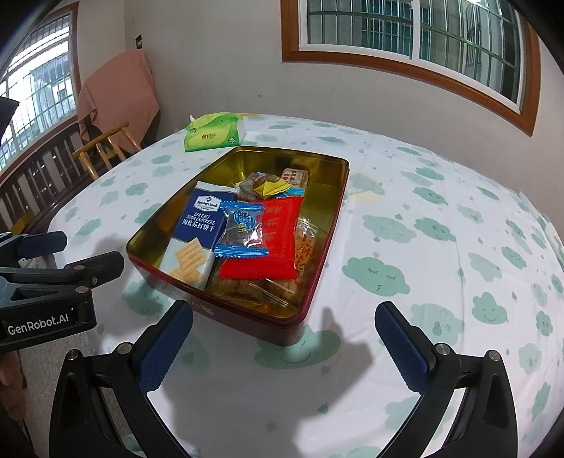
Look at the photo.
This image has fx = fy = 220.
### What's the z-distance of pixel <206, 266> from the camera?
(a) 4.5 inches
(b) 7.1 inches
(b) 7.1 inches

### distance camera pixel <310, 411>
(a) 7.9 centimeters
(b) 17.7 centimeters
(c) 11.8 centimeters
(c) 11.8 centimeters

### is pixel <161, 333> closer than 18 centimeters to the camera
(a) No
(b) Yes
(b) Yes

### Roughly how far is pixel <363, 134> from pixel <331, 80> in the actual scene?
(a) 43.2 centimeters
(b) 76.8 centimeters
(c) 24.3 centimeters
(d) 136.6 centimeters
(b) 76.8 centimeters

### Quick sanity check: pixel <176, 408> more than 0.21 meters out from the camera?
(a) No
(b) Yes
(a) No

